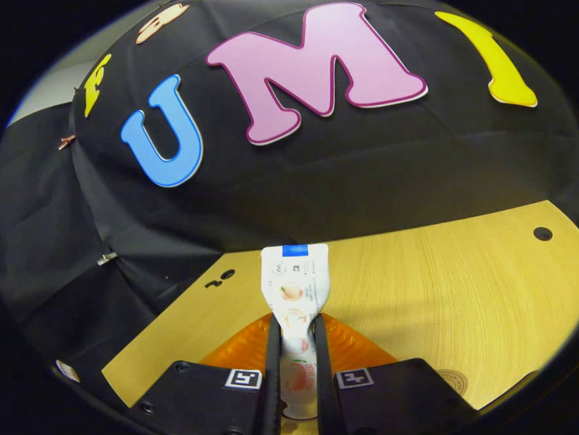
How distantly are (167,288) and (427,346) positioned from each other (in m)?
1.01

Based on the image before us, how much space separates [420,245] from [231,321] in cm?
46.8

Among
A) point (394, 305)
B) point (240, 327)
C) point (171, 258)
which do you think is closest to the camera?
point (394, 305)

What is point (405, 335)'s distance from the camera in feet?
0.73

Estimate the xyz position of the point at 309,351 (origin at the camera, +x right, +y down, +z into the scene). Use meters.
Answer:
(0.012, 0.091, 0.102)

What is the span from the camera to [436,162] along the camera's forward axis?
33.4 centimetres

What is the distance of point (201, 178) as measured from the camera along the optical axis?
53.4cm

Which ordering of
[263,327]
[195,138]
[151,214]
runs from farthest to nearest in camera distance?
1. [151,214]
2. [195,138]
3. [263,327]

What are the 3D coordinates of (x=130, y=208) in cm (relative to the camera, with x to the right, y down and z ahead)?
(-67.8, -5.3, 70.9)

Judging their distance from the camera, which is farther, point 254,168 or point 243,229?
point 243,229

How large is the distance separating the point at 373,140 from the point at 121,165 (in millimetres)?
828

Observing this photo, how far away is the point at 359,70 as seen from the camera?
276 mm

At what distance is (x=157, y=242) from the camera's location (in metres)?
0.75

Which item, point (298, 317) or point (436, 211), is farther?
point (436, 211)

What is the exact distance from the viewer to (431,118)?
28.6 cm

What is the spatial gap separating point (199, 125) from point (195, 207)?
0.29 meters

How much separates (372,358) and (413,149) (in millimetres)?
403

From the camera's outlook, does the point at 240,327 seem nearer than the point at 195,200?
Yes

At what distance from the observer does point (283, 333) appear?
0.363ft

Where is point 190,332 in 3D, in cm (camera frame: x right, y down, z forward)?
(-26.1, 33.4, 42.4)

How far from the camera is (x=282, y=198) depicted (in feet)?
1.68

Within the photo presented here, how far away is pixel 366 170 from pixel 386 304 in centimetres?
29.5

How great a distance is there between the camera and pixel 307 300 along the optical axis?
0.12 m
